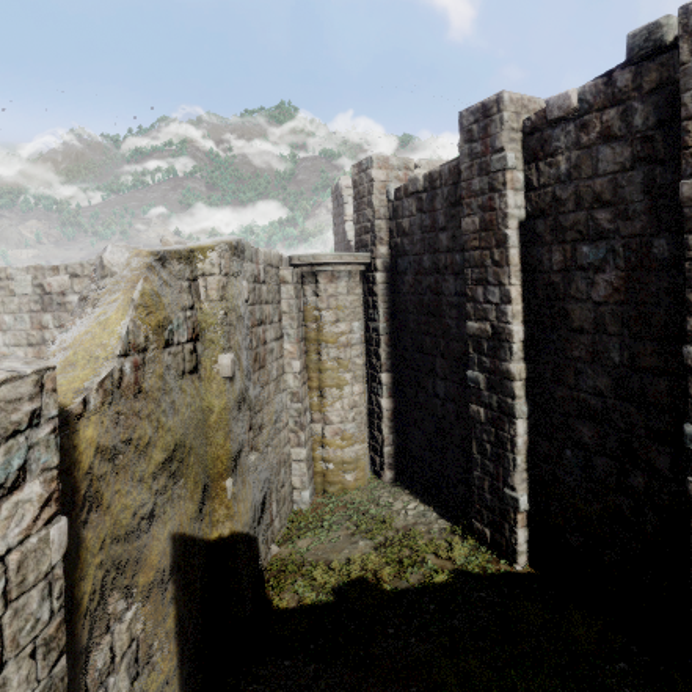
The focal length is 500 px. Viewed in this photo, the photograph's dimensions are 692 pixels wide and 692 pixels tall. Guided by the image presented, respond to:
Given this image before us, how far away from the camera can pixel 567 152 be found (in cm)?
755

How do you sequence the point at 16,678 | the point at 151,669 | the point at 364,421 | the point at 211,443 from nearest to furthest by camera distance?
1. the point at 16,678
2. the point at 151,669
3. the point at 211,443
4. the point at 364,421

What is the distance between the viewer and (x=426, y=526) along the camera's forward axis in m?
11.0

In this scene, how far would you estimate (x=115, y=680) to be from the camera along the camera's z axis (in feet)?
17.2

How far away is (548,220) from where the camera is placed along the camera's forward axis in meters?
8.04

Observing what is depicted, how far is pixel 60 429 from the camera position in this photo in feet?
14.2

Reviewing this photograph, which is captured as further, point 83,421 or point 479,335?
point 479,335

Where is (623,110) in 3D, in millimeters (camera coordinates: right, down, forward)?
(3922, -3325, 6602)

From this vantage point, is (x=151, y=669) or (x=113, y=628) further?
(x=151, y=669)

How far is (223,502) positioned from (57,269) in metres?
8.75

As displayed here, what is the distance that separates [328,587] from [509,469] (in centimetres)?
387

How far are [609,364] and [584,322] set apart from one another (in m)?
0.76

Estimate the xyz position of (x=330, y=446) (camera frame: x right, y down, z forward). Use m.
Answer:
(-0.36, 2.55, 13.14)

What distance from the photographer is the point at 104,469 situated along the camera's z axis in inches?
191

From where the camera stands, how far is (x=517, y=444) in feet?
28.7

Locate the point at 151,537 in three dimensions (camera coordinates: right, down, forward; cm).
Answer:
(-205, 203, 570)

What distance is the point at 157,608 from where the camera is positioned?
586 centimetres

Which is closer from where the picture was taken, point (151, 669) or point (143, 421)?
point (143, 421)

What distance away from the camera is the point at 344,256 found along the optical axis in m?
12.3

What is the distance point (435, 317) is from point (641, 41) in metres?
6.47

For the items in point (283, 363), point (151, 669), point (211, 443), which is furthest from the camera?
point (283, 363)

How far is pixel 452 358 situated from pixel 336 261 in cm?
379

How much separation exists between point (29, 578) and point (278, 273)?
8746 millimetres
